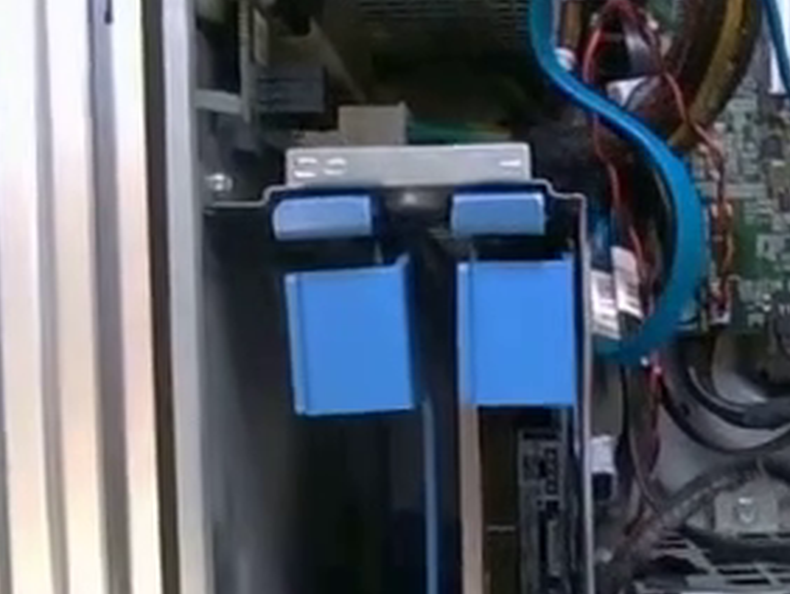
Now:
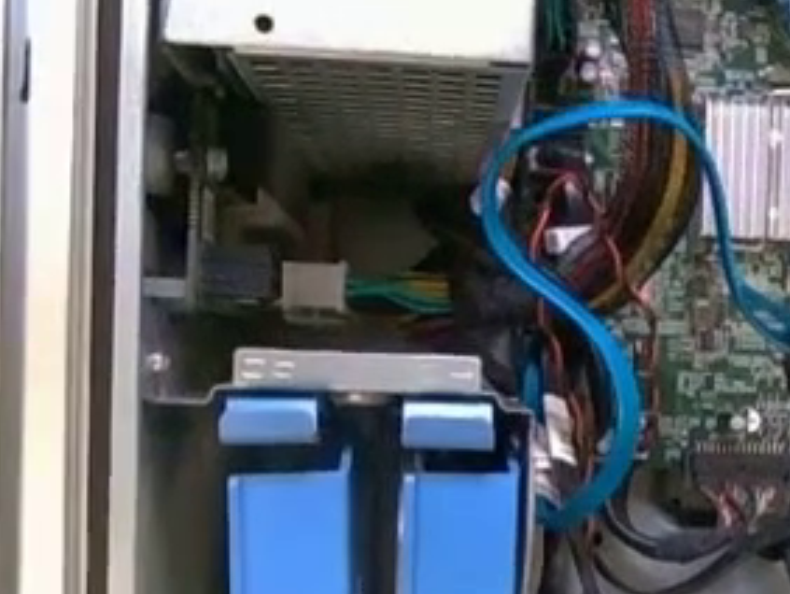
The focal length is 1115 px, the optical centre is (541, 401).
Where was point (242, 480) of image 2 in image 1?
[299, 278]
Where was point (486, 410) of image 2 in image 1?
[536, 196]
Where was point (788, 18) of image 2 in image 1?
out of view
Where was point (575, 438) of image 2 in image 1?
[642, 286]
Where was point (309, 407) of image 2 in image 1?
[362, 203]
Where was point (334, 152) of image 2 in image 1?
[393, 14]
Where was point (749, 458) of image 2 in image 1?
out of view
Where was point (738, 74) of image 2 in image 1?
out of view
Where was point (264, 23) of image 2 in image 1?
out of view
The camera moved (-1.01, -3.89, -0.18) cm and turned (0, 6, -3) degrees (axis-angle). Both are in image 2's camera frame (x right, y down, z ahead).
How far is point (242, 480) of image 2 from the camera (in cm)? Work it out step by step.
Match in image 1: (299, 278)
Lens distortion: small
Without the rotation = (299, 278) rotated by (0, -6, 3) degrees = (181, 259)
Parallax in y = 259 − 480 = -221 px
Pixels from centre = 259 − 401 = -142 px
Depth = (focal length × move down − pixels from centre × move ahead) ÷ parallax = (1115 × (-3.89) − (-142) × (-0.18)) ÷ (-221) = (-4337.35 − 25.56) ÷ (-221) = -4362.91 ÷ (-221) = 19.7 cm
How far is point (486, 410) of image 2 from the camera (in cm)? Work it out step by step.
Match in image 1: (536, 196)
Lens distortion: small
Without the rotation = (536, 196) rotated by (0, -6, 3) degrees = (430, 192)
Parallax in y = 192 − 410 = -218 px
Pixels from centre = 192 − 401 = -209 px
Depth = (focal length × move down − pixels from centre × move ahead) ÷ parallax = (1115 × (-3.89) − (-209) × (-0.18)) ÷ (-218) = (-4337.35 − 37.62) ÷ (-218) = -4374.97 ÷ (-218) = 20.1 cm
